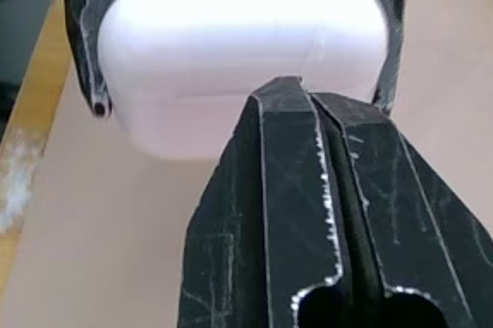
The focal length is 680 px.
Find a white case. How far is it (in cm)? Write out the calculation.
Location: (188, 42)
Edge pixels: (102, 69), (383, 59)
Apparent span = √((383 - 102)² + (69 - 59)²) = 281 px
Actual span ≈ 5.6 cm
Distance = focal length · actual span / apparent span = 680 · 5.6 / 281 = 13.6 cm
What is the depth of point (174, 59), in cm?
12.8
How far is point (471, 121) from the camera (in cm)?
36.9
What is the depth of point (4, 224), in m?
0.304
